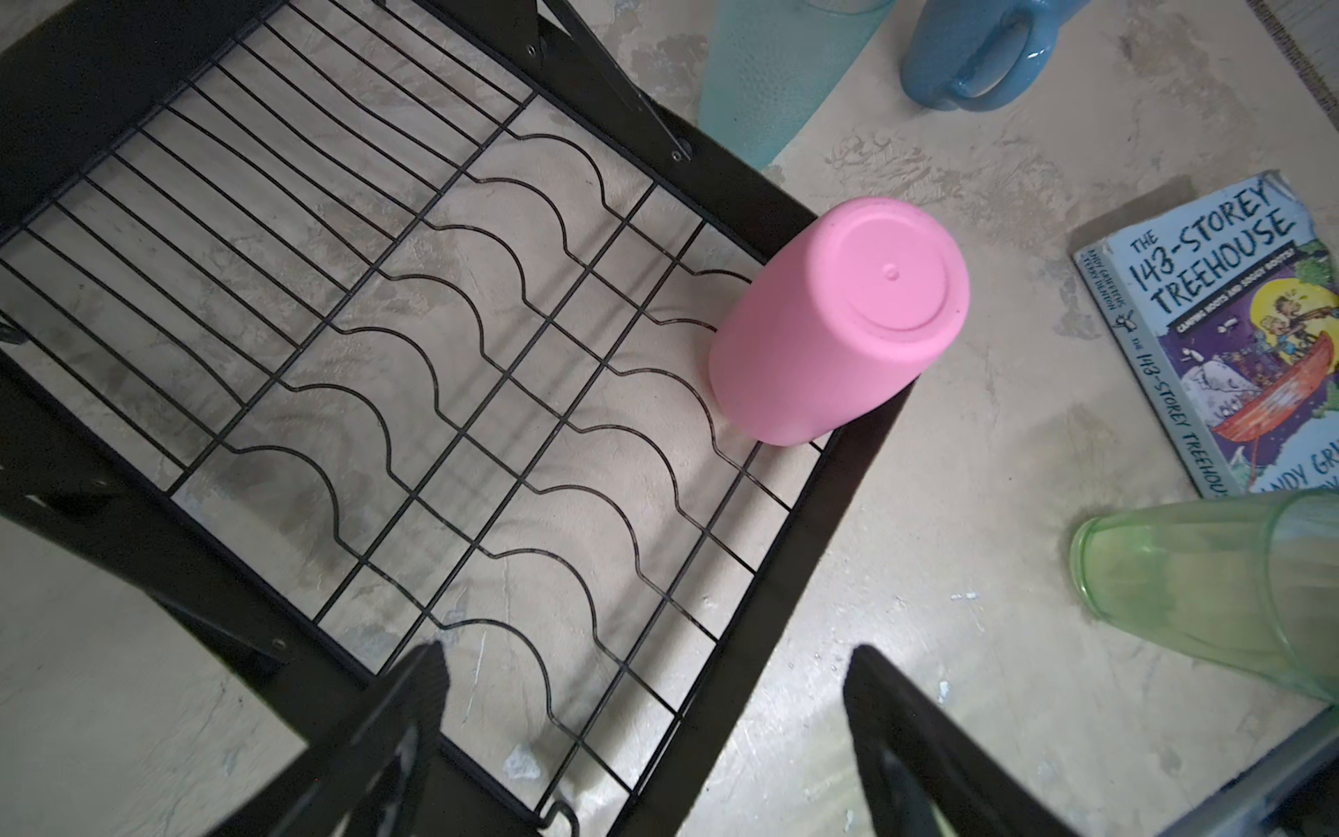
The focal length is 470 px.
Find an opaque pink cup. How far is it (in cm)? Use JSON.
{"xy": [848, 315], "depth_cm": 15.7}
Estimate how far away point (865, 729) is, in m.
0.09
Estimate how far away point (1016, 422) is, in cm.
29.2
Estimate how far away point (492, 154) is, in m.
0.28
